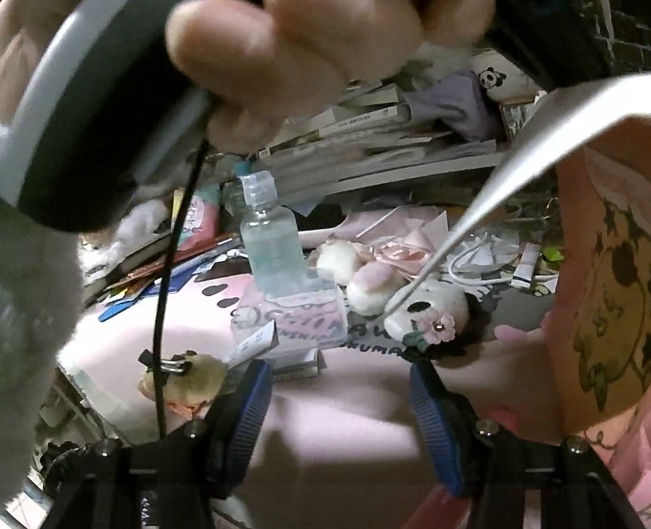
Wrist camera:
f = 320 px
I'd like the distance from the camera to pixel (355, 440). A rough figure will do. Spell it out. -> one hundred twenty-nine millimetres
Pixel (338, 408) is less than 300 millimetres from camera, true? -> yes
How far away from the viewer does pixel (471, 446) sit? A rough figure will do. Spell it out. -> sixty-seven millimetres
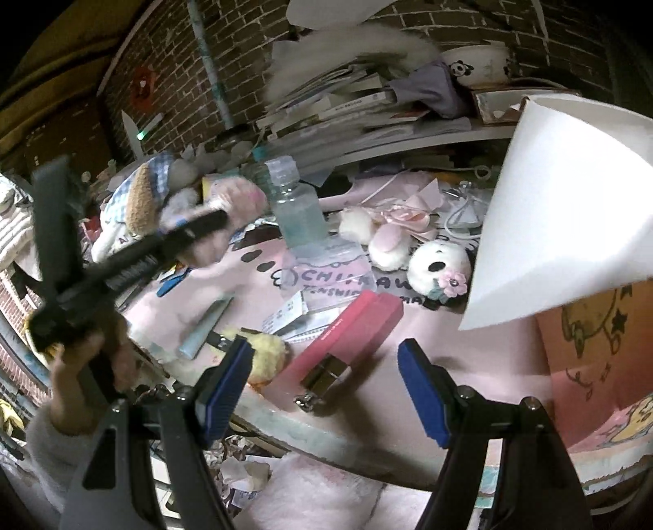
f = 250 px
I'd like the distance from the camera to pixel (448, 290). A rough figure will do. Spell it out. -> one hundred forty-seven millimetres
Pixel (493, 98) is less than 400 millimetres from camera, true? -> yes
How far away from the viewer does pixel (396, 128) sit? A rough figure will do. Spell it out. -> two hundred sixty-three millimetres
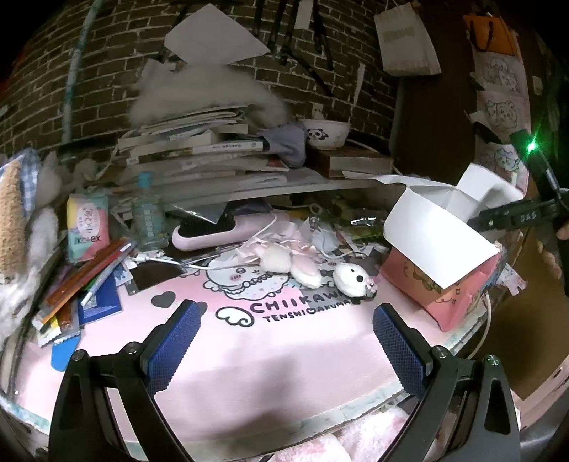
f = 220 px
I'd like the distance from the camera to pixel (188, 315). A rough figure will do. Spell it out. -> ninety-eight millimetres
Pixel (317, 63) is less than 310 millimetres from camera, true? -> no
How far away from the viewer does pixel (289, 366) sit? A rough figure will do. Spell it out. -> one hundred sixty-eight millimetres
